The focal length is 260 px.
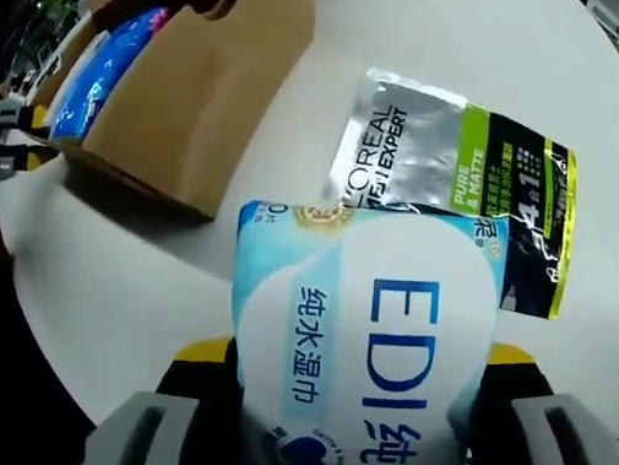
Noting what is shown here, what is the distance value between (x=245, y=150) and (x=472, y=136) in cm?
13.4

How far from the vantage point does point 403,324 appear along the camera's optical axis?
0.193 ft

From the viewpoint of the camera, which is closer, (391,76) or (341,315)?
(341,315)

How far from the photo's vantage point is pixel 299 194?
13.5 cm

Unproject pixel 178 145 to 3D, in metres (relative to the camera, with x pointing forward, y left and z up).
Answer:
(0.091, 0.055, 0.035)

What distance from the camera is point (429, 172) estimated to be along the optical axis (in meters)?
0.123

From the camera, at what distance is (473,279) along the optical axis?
59mm

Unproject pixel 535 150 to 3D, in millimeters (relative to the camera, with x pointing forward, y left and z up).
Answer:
(111, -141, 53)

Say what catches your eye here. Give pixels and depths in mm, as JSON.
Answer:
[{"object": "light blue EDI wet-wipe pack", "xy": [362, 376], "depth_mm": 59}, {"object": "open brown cardboard shoe box", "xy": [208, 63], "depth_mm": 85}]

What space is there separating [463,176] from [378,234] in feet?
0.293

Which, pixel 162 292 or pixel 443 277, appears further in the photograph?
pixel 162 292

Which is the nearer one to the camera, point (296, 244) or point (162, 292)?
point (296, 244)

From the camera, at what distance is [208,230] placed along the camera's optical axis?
0.462 ft

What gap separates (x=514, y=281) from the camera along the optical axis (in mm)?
106

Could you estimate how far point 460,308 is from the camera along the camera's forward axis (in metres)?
0.057

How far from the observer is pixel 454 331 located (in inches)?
2.21

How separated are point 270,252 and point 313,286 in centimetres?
1.6

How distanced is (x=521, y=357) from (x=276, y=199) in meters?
0.138
